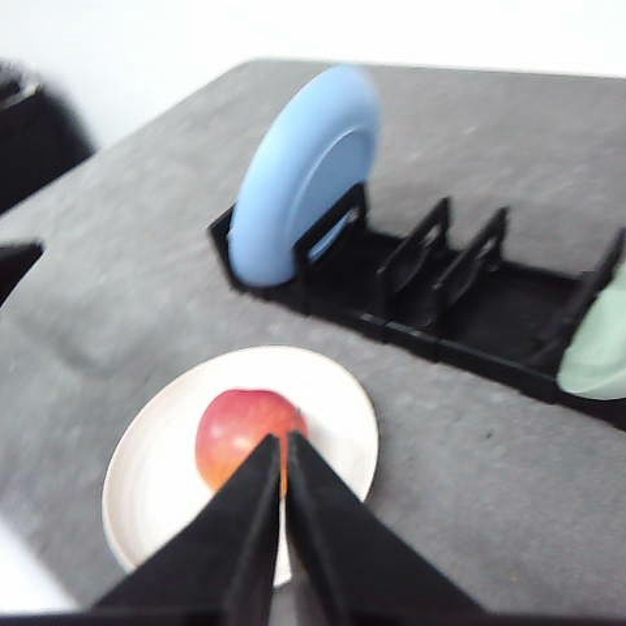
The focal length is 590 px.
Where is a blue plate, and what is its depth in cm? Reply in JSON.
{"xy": [317, 149], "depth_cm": 44.9}
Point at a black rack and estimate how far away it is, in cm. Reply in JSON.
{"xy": [492, 316], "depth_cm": 47.6}
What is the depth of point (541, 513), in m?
0.361
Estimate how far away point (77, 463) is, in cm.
48.8
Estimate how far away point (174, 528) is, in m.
0.410
